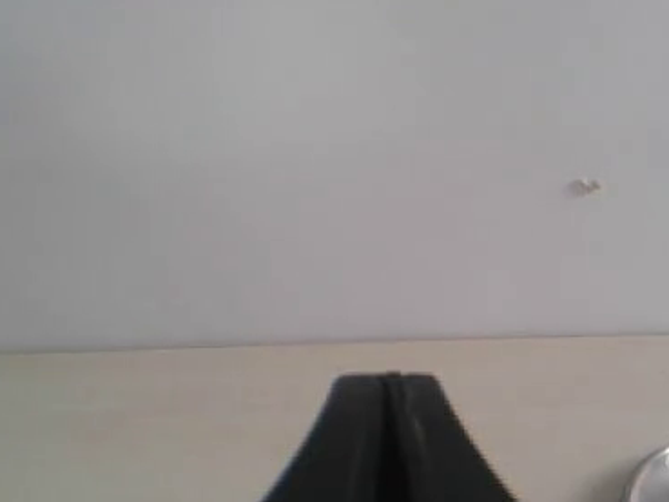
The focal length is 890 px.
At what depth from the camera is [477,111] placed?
64.0 centimetres

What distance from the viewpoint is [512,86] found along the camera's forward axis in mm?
631

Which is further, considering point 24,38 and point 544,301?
point 544,301

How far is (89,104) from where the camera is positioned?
656 mm

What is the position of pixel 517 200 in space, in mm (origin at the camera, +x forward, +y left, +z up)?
(668, -139, 38)

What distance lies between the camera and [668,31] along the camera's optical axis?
608 mm

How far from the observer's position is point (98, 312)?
729 millimetres

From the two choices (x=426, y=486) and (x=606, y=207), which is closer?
(x=426, y=486)

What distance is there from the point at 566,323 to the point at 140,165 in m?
0.354

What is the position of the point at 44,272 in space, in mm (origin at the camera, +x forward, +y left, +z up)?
(717, 226, -16)

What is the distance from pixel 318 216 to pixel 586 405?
0.238 meters

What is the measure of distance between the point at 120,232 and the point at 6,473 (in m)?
0.196

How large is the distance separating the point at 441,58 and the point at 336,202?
13.5 cm

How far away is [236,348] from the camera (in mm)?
727

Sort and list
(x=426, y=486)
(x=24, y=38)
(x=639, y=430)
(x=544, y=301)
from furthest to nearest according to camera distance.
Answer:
(x=544, y=301) > (x=24, y=38) > (x=639, y=430) > (x=426, y=486)

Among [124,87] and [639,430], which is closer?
[639,430]

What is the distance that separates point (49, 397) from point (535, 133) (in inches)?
15.89

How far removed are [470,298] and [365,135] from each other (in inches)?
6.24

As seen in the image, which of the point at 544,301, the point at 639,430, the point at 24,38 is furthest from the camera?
the point at 544,301

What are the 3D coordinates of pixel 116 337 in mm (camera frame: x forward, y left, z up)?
(738, 175, -69)

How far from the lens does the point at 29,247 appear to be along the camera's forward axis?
27.87 inches

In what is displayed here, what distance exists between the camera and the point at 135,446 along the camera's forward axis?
0.601 m

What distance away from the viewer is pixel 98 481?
56.7 cm
